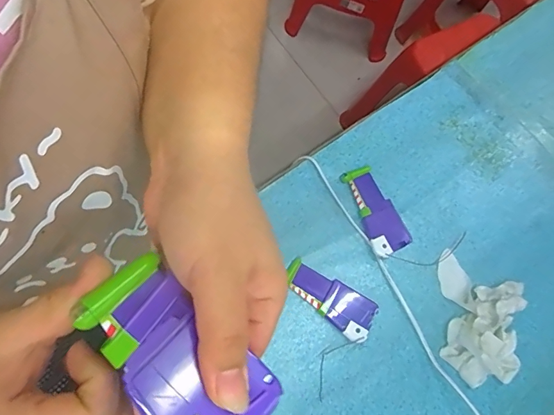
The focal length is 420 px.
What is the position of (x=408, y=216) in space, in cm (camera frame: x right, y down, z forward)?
(17.4, 1.2, 54.9)

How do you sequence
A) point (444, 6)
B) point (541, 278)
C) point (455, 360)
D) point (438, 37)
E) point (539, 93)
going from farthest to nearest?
1. point (444, 6)
2. point (438, 37)
3. point (539, 93)
4. point (541, 278)
5. point (455, 360)

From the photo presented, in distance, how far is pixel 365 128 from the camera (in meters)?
0.578

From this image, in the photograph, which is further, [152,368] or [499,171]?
[499,171]

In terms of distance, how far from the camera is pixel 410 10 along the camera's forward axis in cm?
158.4

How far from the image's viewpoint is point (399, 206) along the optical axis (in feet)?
1.801

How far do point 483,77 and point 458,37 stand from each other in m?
0.427

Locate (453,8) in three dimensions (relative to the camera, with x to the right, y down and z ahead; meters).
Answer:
(0.655, -0.743, 1.545)

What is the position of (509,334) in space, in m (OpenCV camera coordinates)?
(0.275, 0.151, 0.492)

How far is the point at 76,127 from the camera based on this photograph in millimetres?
189

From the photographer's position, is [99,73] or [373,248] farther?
[373,248]

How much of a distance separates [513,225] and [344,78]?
1.031 metres

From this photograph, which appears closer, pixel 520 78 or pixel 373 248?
pixel 373 248

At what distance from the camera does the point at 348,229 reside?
53.5 cm

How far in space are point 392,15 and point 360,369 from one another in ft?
3.840

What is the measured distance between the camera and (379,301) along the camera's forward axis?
513 mm

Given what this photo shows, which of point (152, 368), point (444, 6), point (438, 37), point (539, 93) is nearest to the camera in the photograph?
point (152, 368)

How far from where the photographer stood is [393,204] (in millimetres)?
547

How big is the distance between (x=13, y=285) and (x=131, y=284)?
0.101 m

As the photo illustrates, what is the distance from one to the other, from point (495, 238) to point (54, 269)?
51.8 centimetres

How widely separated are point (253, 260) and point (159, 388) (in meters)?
0.065

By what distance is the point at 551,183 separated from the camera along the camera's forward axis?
22.47 inches

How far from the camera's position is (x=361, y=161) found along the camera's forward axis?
56.5 cm
